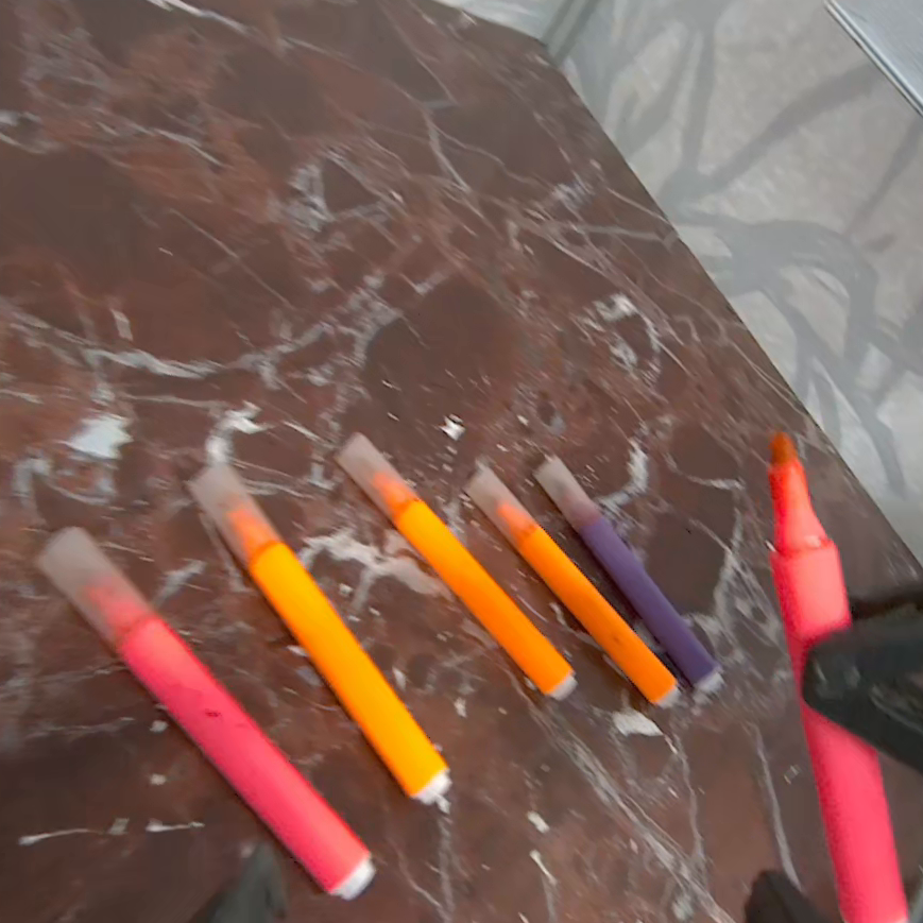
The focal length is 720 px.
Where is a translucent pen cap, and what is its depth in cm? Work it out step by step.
Pixel: (75, 564)
Opposite edges: (52, 538), (134, 628)
Span in the image = sqrt((134 - 52)^2 + (628 - 538)^2) = 122 px
True span ≈ 3.7 cm
Distance from the camera = focal length * true span / span in the image = 720 * 3.7 / 122 = 21.8 cm
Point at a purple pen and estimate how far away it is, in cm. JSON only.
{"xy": [670, 630], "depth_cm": 35.4}
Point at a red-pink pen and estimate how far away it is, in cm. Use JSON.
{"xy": [804, 554], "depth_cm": 17.0}
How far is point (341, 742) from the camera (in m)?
0.245
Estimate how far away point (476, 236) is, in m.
0.467
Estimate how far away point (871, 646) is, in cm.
16.3
